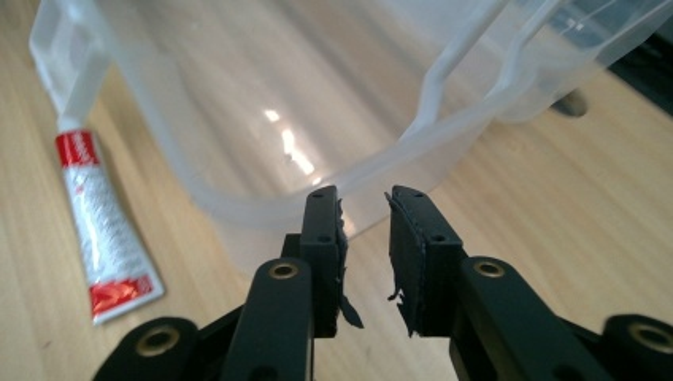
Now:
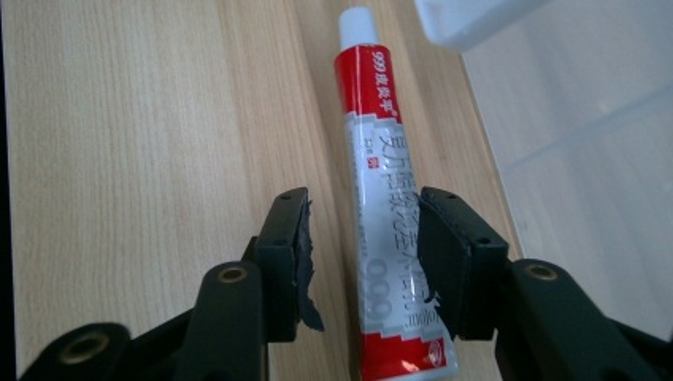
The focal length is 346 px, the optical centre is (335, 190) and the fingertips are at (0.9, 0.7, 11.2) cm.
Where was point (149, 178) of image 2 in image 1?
out of view
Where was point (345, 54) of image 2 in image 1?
[58, 139]
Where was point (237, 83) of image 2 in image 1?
out of view
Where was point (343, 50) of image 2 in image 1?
[59, 137]
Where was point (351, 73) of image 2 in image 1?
[62, 147]
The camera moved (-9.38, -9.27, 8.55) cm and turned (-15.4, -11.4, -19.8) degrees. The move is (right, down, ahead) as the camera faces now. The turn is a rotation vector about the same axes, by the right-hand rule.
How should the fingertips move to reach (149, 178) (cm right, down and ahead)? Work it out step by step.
Match in image 1: out of view, so can't triangulate
Estimated depth ≈ 12.8 cm
Right of the camera = (x - centre x) * depth / focal length = (149 - 335) * 12.8 / 346 = -6.9 cm
Down from the camera = (y - centre y) * depth / focal length = (178 - 190) * 12.8 / 346 = -0.4 cm
From the fingertips = (right, down, depth) - fingertips = (-6.9, -0.4, 12.8) - (0.9, 0.7, 11.2) = (-7.8, -1.1, 1.6) cm
Between the fingers? no
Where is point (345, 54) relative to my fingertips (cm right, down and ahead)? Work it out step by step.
Match in image 1: (58, 139)
Lens distortion: small
Corrected for the turn = (58, 139) rotated by (15.4, 11.4, 19.8) degrees = (180, -29)
Shift in x = 180 - 345 = -165 px
Pixels from centre = 180 - 335 = -155 px
Depth = (focal length * move right - pixels from centre * move ahead) / shift = (346 * (-9.38) - (-155) * 8.55) / (-165) = (-3245.48 - (-1325.25)) / (-165) = -1920.23 / (-165) = 11.6 cm
Right of the camera = (x - centre x) * depth / focal length = (345 - 335) * 11.6 / 346 = 0.3 cm
Down from the camera = (y - centre y) * depth / focal length = (54 - 190) * 11.6 / 346 = -4.6 cm
From the fingertips = (right, down, depth) - fingertips = (0.3, -4.6, 11.6) - (0.9, 0.7, 11.2) = (-0.6, -5.3, 0.4) cm
Between the fingers? no
